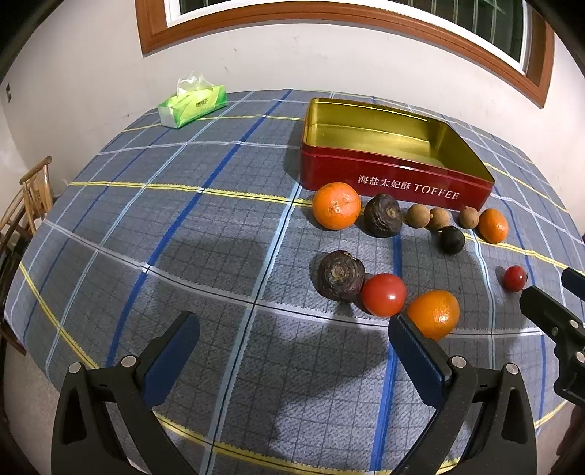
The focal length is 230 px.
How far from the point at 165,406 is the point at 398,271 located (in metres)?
0.206

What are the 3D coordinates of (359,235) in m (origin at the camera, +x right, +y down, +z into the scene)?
(0.058, -0.010, 0.192)

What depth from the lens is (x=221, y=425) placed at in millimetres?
105

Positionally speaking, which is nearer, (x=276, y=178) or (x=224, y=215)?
(x=224, y=215)

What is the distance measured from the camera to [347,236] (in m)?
0.192

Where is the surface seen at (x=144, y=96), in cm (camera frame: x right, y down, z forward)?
(-59.9, -60.3, 59.9)

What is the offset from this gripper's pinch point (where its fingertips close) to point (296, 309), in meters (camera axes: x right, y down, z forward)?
(0.002, 0.009, 0.024)

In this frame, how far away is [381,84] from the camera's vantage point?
521 millimetres

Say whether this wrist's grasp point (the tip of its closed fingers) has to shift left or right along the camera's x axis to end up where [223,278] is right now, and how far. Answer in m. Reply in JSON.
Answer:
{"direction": "left", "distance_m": 0.055}

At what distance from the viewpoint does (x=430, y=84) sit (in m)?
0.470

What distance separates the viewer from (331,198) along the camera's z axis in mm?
173

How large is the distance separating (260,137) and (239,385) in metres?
0.312

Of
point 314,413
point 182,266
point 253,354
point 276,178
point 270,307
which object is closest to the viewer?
point 314,413

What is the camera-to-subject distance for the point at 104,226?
20.9 cm

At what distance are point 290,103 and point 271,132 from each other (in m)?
0.161

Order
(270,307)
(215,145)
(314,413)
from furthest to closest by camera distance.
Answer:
1. (215,145)
2. (270,307)
3. (314,413)

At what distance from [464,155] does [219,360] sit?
1.236 feet

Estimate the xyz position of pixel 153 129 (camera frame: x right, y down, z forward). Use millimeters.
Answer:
(-320, -268, 386)

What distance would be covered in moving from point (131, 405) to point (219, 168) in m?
0.268

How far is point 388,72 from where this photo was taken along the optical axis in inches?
19.04

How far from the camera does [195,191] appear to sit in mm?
234

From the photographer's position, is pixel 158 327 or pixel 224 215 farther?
pixel 224 215

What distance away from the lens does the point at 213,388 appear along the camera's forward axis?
4.72 inches

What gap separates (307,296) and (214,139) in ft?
0.954

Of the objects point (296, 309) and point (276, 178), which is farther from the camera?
point (276, 178)

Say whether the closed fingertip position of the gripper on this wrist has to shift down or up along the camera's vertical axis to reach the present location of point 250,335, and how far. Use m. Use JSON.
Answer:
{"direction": "down", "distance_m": 0.025}

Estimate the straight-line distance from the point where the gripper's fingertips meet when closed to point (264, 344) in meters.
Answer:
0.037
